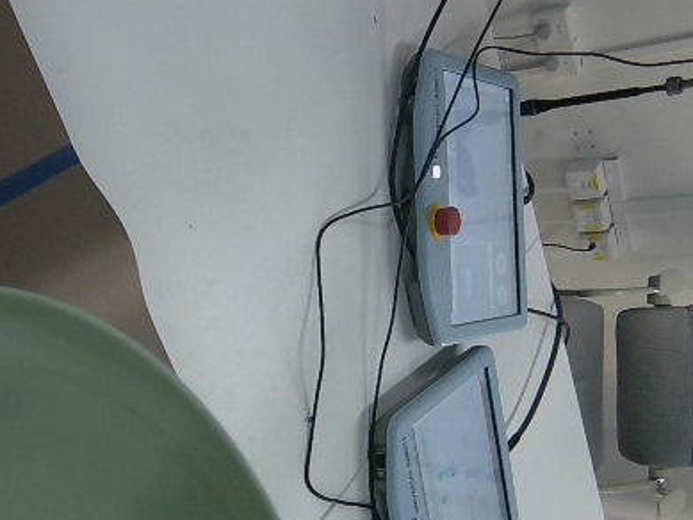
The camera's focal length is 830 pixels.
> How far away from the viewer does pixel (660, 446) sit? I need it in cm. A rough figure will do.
219 cm
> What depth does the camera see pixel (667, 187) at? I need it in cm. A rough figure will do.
239 cm
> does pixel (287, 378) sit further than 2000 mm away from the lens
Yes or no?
no
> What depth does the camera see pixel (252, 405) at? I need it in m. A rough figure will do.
0.67 m
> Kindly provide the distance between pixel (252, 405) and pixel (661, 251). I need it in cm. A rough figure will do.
208 cm
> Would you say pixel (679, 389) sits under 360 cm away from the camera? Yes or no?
yes
